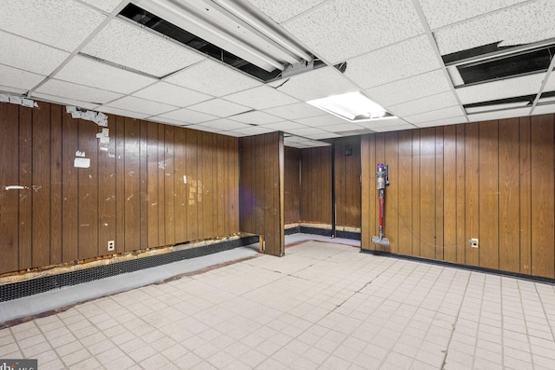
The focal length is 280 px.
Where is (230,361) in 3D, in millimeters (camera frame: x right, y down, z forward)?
(-389, 1455, 2301)

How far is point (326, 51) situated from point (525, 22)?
129 centimetres

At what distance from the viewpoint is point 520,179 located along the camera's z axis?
4405mm

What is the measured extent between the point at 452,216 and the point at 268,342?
13.3ft

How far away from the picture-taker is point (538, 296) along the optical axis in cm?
372

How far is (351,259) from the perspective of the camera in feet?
17.9

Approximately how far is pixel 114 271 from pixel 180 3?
4093mm

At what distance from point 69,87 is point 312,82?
2.66m

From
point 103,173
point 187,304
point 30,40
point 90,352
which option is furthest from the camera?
point 103,173

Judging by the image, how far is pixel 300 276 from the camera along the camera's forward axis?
4.42 meters

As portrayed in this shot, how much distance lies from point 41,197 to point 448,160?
633cm

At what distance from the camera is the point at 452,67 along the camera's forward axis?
2.56 m

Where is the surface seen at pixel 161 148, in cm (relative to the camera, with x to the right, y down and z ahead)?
(-206, -65, 487)

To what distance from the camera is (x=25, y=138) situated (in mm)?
3455

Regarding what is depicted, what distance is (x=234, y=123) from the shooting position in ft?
15.8

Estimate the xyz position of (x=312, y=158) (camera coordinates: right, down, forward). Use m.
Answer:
(1.03, -0.77, 8.16)

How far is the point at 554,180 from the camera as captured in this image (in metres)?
4.19

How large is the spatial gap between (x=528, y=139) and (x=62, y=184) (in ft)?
22.6

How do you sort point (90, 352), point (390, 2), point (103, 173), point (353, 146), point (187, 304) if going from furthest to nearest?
point (353, 146) > point (103, 173) > point (187, 304) > point (90, 352) > point (390, 2)

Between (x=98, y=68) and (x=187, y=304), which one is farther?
(x=187, y=304)

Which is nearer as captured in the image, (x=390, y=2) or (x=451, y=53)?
(x=390, y=2)

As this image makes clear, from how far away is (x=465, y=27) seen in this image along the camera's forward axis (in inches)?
74.6

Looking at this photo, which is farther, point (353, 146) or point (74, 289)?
point (353, 146)
